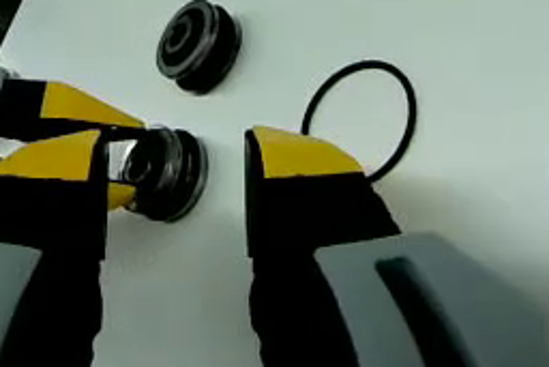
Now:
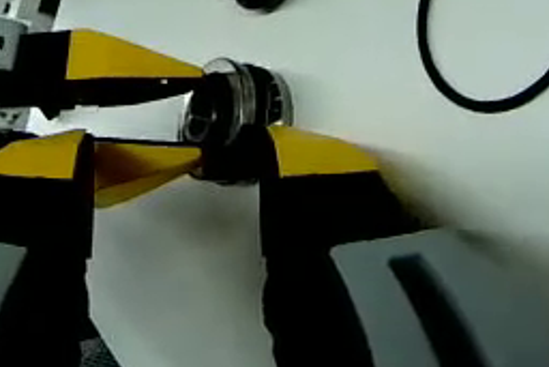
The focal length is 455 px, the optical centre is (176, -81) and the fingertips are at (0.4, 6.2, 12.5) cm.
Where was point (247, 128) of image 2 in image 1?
[172, 181]
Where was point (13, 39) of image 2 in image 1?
out of view
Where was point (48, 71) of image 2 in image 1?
[25, 110]
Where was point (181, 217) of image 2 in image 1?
[117, 243]
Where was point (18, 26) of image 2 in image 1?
[1, 72]
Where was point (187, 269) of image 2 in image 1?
[130, 289]
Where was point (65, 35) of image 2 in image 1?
[41, 84]
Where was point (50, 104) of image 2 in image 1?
[22, 135]
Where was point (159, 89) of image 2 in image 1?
[109, 133]
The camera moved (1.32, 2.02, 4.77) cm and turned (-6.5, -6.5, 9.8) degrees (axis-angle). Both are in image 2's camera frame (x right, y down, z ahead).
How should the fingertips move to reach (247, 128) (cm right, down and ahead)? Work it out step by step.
Same point in image 1: (172, 181)
Lens distortion: too large to triangulate
Estimated depth ≈ 12.0 cm
Right of the camera ≈ 2.0 cm
Down from the camera ≈ 6.0 cm
From the fingertips = (right, down, depth) − fingertips = (2.0, 6.0, 12.0) − (0.4, 6.2, 12.5) = (1.6, -0.2, -0.5) cm
Between the fingers? yes
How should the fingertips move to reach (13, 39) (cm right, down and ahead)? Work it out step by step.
Same point in image 1: out of view, so can't triangulate
Estimated depth ≈ 16.1 cm
Right of the camera ≈ -6.2 cm
Down from the camera ≈ 4.5 cm
From the fingertips = (right, down, depth) − fingertips = (-6.2, 4.5, 16.1) − (0.4, 6.2, 12.5) = (-6.6, -1.7, 3.6) cm
Between the fingers? no
